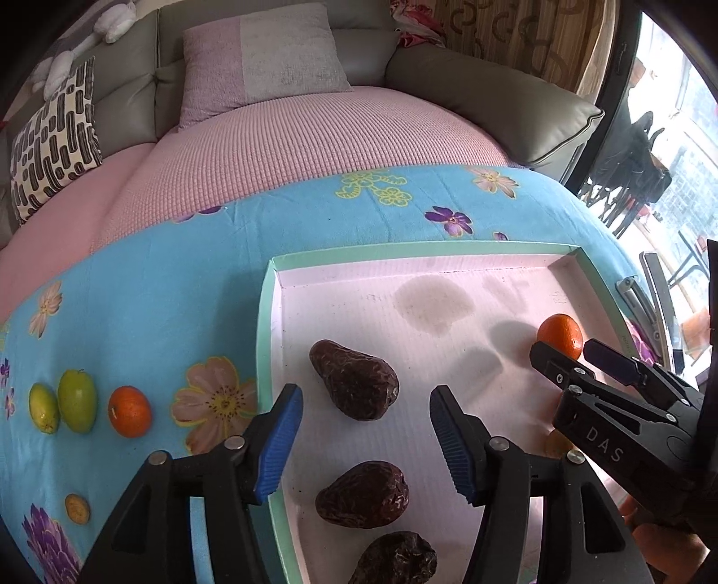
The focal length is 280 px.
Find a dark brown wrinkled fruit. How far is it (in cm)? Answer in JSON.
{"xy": [362, 384], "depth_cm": 13.0}
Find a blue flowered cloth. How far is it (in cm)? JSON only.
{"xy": [158, 313], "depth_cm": 17.7}
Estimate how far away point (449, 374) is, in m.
0.166
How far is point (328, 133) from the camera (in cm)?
33.7
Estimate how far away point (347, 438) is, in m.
0.143
